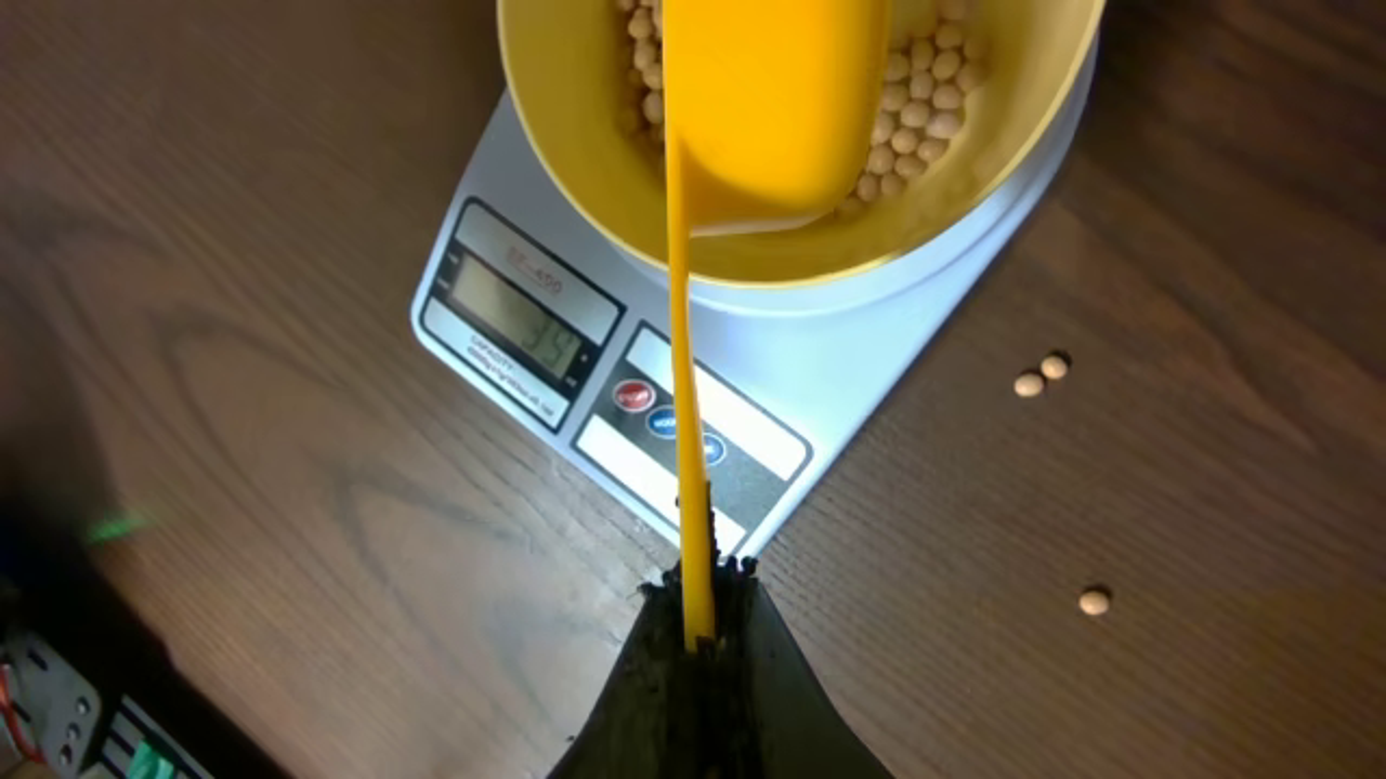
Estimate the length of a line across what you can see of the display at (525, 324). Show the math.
Physical span ≈ 5.0 cm
Edge pixels: (459, 273), (570, 359)
Apparent span = sqrt((570 - 459)^2 + (359 - 273)^2) = 140 px
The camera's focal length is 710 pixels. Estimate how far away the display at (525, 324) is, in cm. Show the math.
Depth = focal length * physical span / apparent span = 710 * 5.0 / 140 = 25.4 cm
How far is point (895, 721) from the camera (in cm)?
24.3
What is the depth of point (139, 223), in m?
0.31
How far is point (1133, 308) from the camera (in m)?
0.20
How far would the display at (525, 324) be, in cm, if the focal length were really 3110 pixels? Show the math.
Depth = focal length * physical span / apparent span = 3110 * 5.0 / 140 = 111.1 cm
